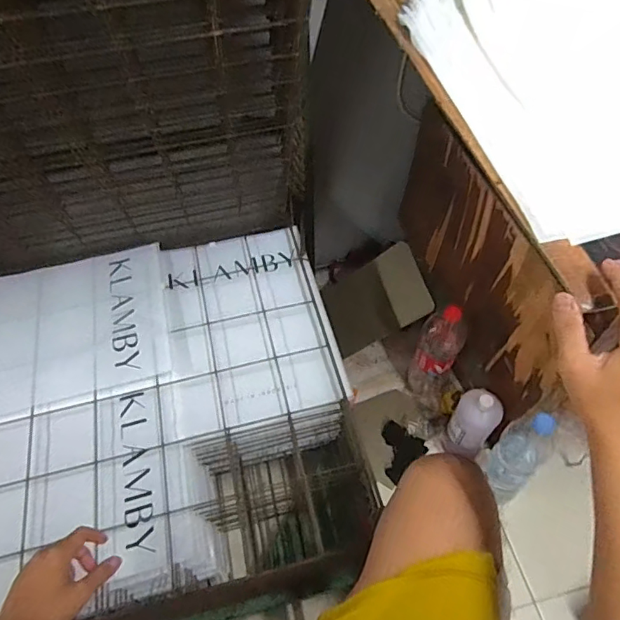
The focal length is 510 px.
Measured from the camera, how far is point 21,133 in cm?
70.0

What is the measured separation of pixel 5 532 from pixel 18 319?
0.36m

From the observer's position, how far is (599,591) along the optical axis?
14.65 inches

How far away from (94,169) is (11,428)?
1.419 feet

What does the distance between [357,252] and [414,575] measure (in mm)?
947

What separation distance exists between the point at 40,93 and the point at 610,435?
0.74 meters

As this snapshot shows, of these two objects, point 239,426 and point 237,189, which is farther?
point 237,189

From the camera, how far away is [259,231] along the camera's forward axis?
3.371 feet

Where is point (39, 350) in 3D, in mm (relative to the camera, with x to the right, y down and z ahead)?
(-459, 69, 857)

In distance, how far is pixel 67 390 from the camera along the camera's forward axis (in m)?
0.83

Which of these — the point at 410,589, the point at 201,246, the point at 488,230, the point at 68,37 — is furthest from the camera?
the point at 201,246

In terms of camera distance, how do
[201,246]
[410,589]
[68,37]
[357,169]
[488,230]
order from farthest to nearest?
1. [357,169]
2. [201,246]
3. [488,230]
4. [68,37]
5. [410,589]

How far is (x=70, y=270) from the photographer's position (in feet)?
3.22

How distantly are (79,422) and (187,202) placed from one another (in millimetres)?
424

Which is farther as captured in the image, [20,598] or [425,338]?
[425,338]

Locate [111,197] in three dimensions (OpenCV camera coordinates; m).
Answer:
(-0.349, -0.198, 0.889)

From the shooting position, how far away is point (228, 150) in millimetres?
847

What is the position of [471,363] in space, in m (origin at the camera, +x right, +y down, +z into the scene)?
(0.340, 0.112, 1.068)

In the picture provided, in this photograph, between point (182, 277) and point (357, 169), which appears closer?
point (182, 277)

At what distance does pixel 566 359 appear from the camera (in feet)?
1.28

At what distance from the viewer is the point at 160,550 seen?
27.91 inches

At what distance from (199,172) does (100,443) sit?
478 mm

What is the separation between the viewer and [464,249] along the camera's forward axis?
1009 mm
